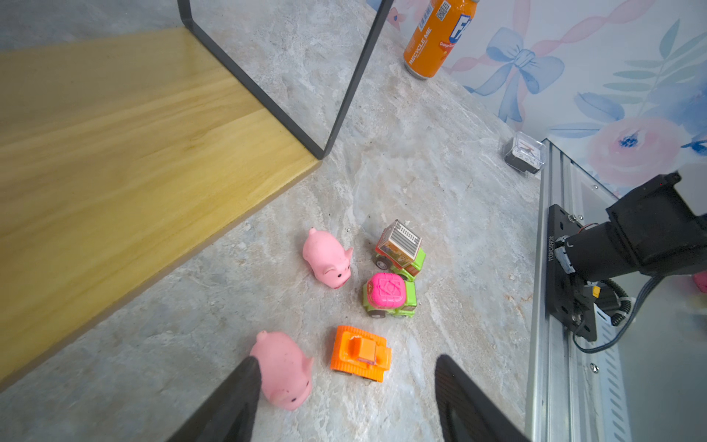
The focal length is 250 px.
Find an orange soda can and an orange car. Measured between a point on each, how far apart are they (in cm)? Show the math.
Orange soda can: pixel (447, 16), depth ≈ 35.4 cm
Orange car: pixel (362, 353), depth ≈ 16.6 cm
Difference across the image ≈ 38.6 cm
Depth difference = 35.4 - 16.6 = 18.8 cm
Distance = √(difference across the image² + depth difference²) = √(38.6² + 18.8²) = 42.9 cm
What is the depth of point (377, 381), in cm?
18.2
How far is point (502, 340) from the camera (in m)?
0.259
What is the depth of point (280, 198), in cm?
23.1
